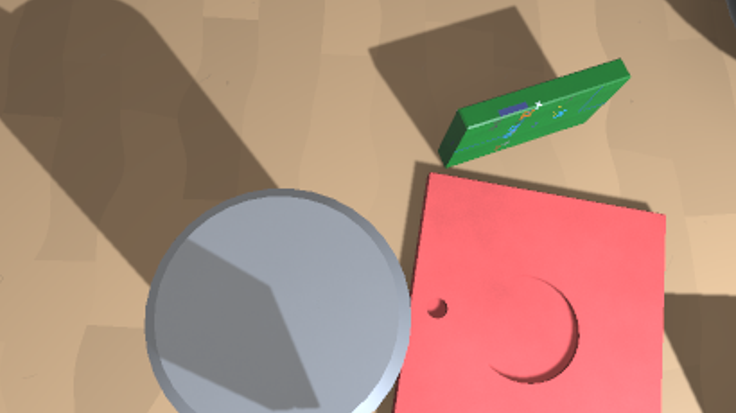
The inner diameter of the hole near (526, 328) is 0.053 m.
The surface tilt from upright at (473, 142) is 0 deg.
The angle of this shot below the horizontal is 70 deg.
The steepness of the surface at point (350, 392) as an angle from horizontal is 0 deg.
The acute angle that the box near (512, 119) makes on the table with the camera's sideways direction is 20 deg.
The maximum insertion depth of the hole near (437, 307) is 0.004 m.
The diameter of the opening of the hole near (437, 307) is 0.010 m.
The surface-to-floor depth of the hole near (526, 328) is 0.003 m.
